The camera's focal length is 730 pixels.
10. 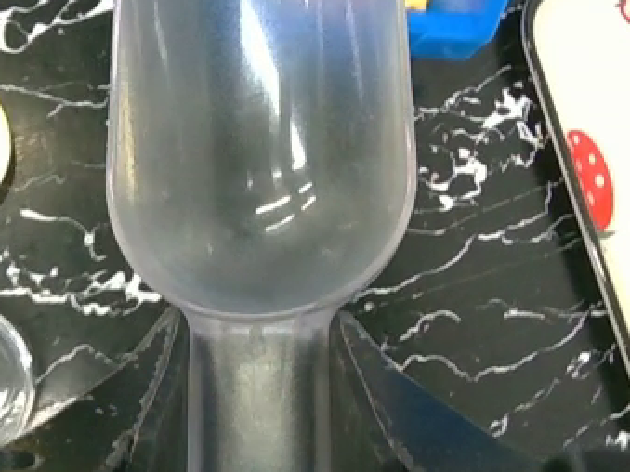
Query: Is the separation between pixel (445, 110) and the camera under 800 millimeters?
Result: Yep.
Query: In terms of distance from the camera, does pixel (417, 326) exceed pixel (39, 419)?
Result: Yep.
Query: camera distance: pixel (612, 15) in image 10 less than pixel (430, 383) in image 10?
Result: Nope.
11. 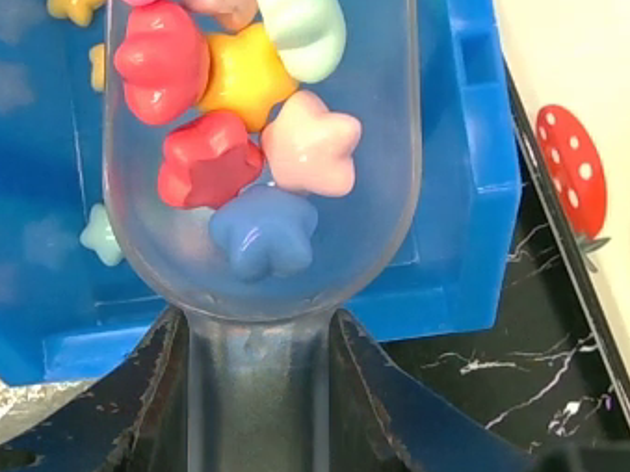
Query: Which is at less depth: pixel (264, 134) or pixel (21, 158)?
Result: pixel (264, 134)
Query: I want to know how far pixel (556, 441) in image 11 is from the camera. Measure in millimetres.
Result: 359
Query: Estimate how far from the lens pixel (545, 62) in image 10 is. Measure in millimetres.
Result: 480
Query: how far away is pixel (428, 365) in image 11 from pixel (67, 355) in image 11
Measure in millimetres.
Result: 175
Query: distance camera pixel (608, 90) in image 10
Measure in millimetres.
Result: 496
